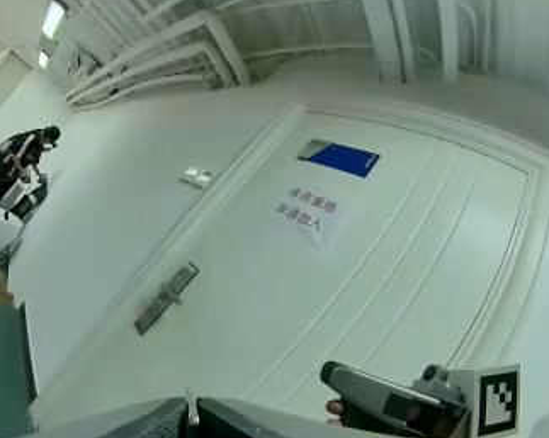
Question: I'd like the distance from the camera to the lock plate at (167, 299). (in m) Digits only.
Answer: 0.852

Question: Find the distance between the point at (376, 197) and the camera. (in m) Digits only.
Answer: 0.856

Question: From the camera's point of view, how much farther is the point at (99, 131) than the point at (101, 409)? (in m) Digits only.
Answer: 2.109

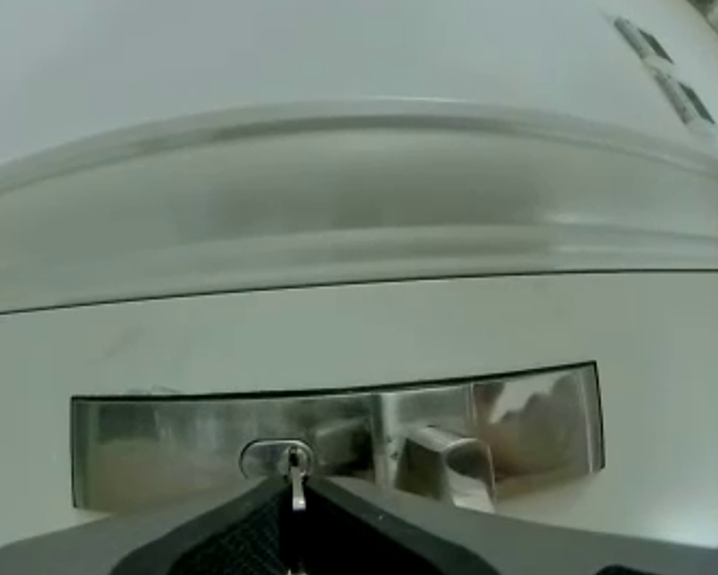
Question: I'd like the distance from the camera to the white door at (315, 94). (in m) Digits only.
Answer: 0.199

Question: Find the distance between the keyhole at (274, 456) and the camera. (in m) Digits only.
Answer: 0.146

